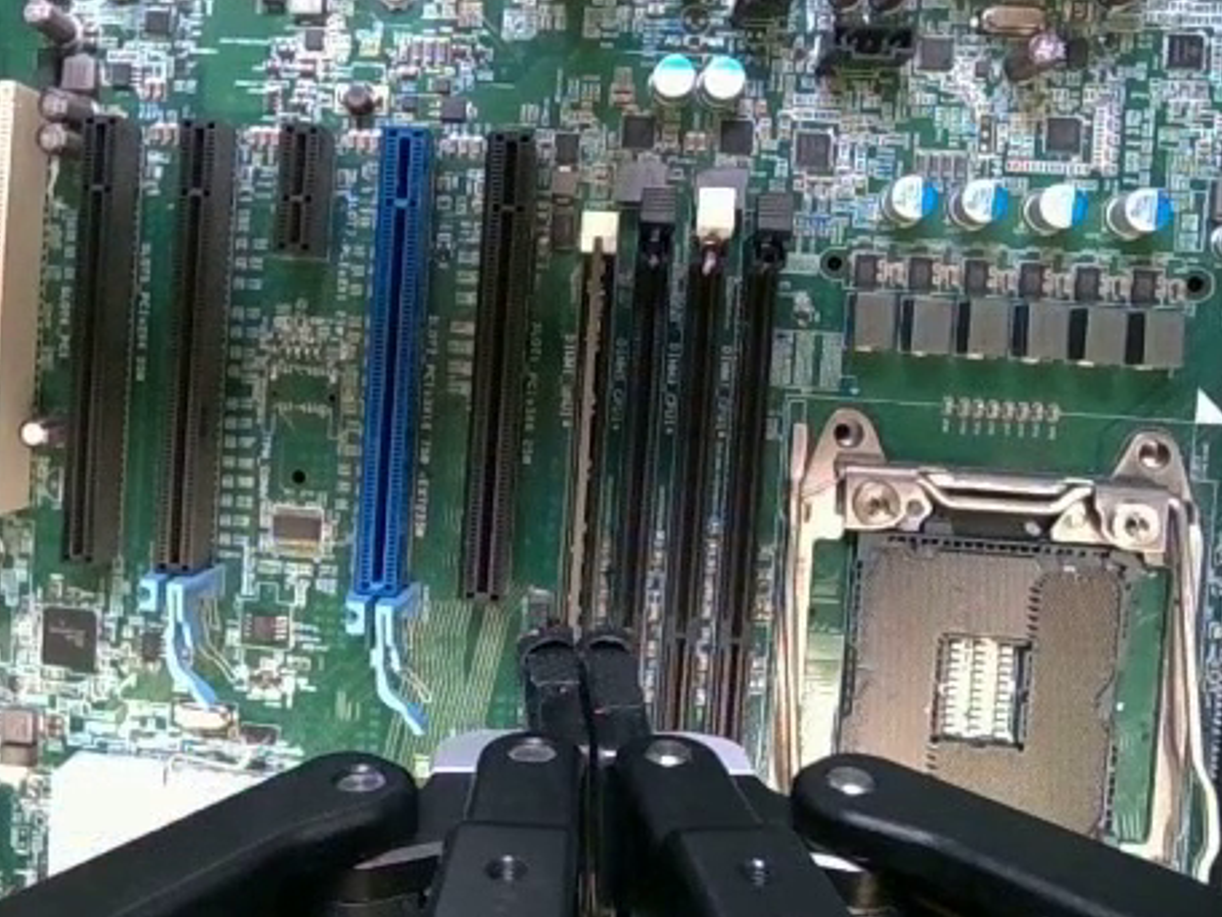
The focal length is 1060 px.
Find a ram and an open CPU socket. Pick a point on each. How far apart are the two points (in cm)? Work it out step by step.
Ram: pixel (596, 422), depth ~ 20.5 cm
Open CPU socket: pixel (990, 668), depth ~ 19.9 cm
Gap in the image plane ~ 8.8 cm
Depth gap = 20.5 - 19.9 = 0.6 cm
Total distance = sqrt(gap in the image plane**2 + depth gap**2) = sqrt(8.8**2 + 0.6**2) = 8.8 cm
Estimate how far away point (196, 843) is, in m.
0.090
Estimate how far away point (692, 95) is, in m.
0.203
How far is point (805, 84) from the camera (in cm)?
20.2
